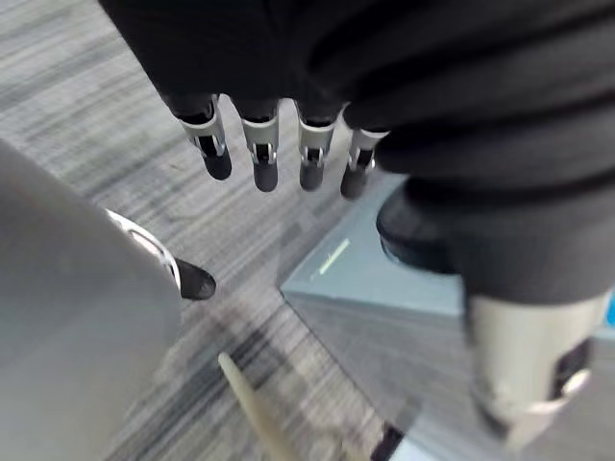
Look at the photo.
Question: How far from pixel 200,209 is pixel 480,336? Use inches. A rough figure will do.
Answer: 23 in

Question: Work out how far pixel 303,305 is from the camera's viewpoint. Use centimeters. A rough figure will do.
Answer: 59 cm

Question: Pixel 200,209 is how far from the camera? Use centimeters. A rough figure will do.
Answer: 60 cm

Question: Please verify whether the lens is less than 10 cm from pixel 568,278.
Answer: Yes

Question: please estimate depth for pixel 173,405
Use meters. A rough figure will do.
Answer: 0.54 m

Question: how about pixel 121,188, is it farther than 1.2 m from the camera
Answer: No

